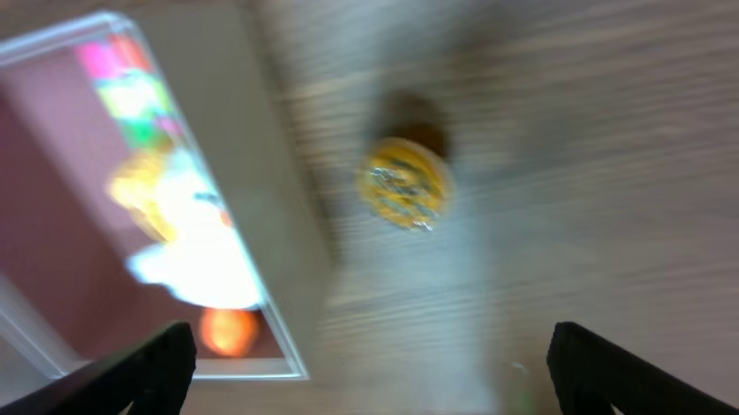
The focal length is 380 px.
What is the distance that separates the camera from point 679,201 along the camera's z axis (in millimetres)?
214

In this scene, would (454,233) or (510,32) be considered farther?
(454,233)

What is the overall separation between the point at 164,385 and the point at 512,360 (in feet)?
0.951

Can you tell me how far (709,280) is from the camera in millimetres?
236

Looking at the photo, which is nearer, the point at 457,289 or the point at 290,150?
the point at 290,150

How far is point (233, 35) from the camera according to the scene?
0.186 meters

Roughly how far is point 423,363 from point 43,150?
33.7 centimetres

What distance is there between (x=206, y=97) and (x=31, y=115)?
0.195 meters

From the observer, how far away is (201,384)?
41.1cm

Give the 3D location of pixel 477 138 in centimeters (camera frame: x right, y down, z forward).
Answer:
(6.4, -3.9, 21.6)

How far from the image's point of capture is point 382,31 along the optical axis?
0.643ft

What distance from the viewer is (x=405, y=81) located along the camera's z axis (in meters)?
0.207

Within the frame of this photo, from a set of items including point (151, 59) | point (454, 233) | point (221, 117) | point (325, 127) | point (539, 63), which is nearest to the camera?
point (151, 59)

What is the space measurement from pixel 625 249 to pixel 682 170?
0.189 feet

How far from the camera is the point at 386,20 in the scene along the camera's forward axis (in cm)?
19.3

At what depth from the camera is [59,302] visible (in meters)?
0.257

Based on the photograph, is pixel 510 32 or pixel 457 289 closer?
pixel 510 32

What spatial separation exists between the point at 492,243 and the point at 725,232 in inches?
5.16

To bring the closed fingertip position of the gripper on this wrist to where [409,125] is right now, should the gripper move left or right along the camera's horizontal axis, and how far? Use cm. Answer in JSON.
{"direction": "right", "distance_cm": 2.5}

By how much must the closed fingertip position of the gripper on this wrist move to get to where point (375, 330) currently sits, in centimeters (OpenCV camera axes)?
(0.8, 7.0, 22.1)

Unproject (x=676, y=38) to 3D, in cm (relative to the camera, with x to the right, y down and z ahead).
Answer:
(14.6, -7.9, 17.5)

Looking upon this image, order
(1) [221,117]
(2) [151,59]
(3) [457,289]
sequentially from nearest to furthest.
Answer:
(2) [151,59] < (1) [221,117] < (3) [457,289]

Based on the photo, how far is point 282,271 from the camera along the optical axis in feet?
0.672

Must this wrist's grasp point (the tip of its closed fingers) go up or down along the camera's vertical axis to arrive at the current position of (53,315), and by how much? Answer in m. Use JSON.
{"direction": "down", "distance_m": 0.040}

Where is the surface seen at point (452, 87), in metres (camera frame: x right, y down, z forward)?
(0.047, -0.065, 0.204)

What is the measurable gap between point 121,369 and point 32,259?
24.9 centimetres

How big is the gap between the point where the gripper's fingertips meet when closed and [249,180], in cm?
11.7
